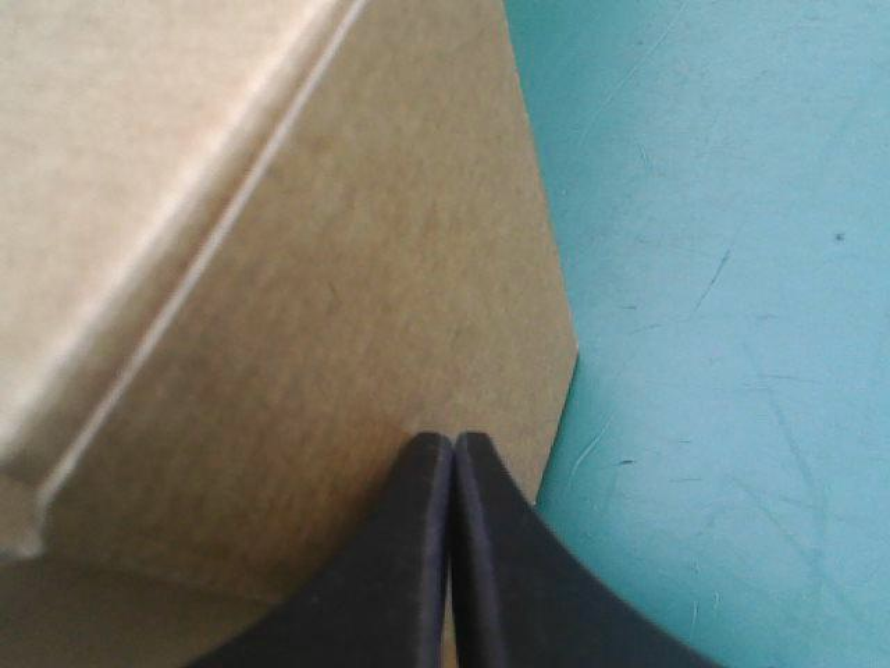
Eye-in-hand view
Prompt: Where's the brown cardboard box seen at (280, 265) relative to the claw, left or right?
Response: Left!

